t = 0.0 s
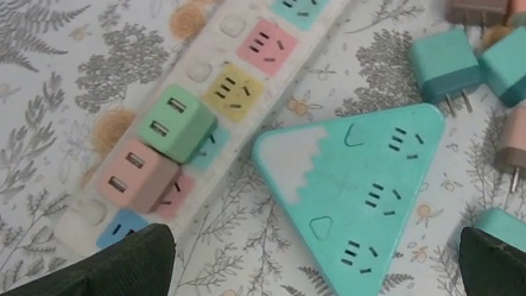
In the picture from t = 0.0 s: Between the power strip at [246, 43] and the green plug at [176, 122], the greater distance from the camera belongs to the power strip.
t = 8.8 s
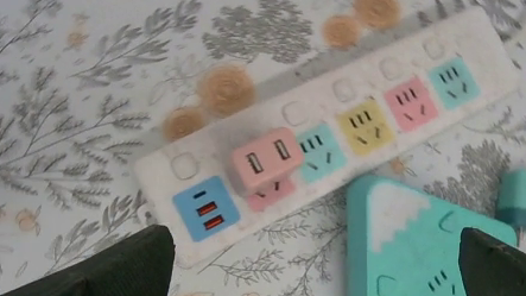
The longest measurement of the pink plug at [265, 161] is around 4.1 centimetres.
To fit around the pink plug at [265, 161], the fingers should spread 2.7 centimetres.
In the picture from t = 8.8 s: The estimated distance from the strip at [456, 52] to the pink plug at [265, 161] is 19.2 centimetres.
